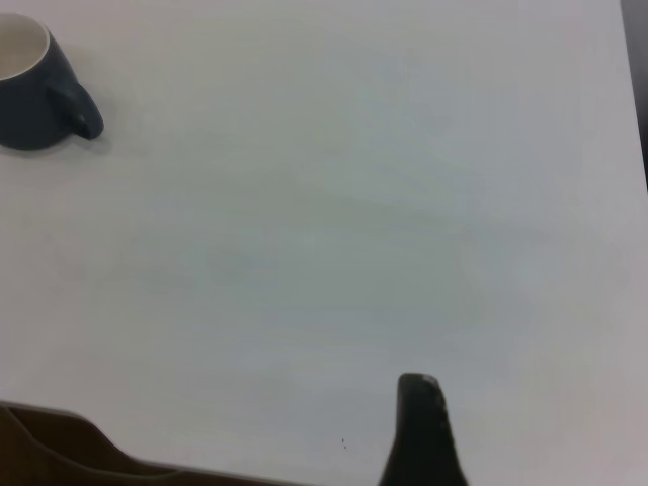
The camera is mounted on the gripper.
sensor-to-grey cup near (30, 102) distance: 0.50 metres
pixel (510, 153) distance from viewpoint: 0.59 metres
pixel (338, 51) observed depth: 0.64 metres
sensor-to-pixel (321, 195) distance: 0.55 metres
pixel (204, 265) camera depth: 0.51 metres
direct distance pixel (555, 346)–the grey cup near (30, 102): 0.47 metres
pixel (198, 216) z distance from camera: 0.54 metres
distance from pixel (198, 216) to pixel (57, 285): 0.13 metres
